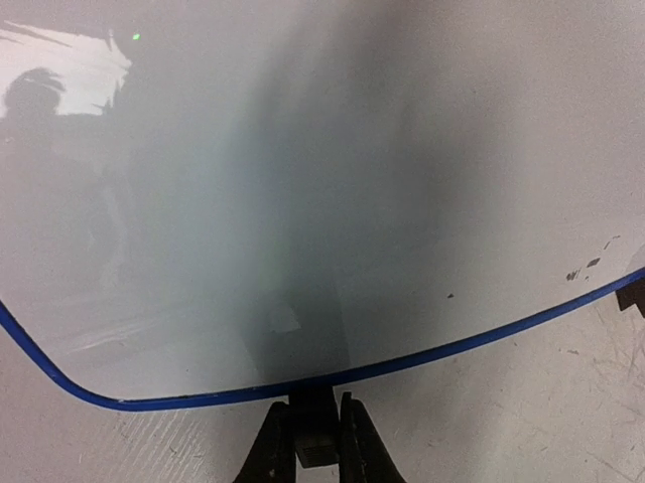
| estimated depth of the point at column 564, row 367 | 11.6 cm |
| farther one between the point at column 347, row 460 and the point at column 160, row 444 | The point at column 160, row 444 |
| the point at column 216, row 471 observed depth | 10.4 cm |
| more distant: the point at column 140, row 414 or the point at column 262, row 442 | The point at column 140, row 414 |
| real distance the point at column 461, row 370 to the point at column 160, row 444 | 11.7 cm |
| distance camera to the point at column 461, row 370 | 11.7 cm |
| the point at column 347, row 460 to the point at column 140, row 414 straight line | 8.4 cm |
